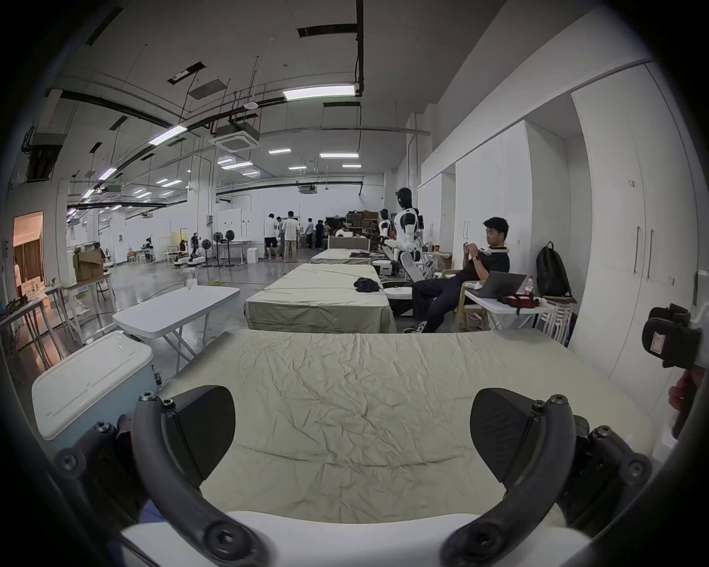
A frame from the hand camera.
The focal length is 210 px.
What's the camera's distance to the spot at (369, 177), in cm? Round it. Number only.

702

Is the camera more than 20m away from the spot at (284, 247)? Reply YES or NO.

NO.

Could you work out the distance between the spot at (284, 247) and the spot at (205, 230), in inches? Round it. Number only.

127

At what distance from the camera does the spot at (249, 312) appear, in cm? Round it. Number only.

152

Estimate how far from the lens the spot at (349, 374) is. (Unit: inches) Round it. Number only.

30

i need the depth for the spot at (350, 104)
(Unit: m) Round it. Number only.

4.90

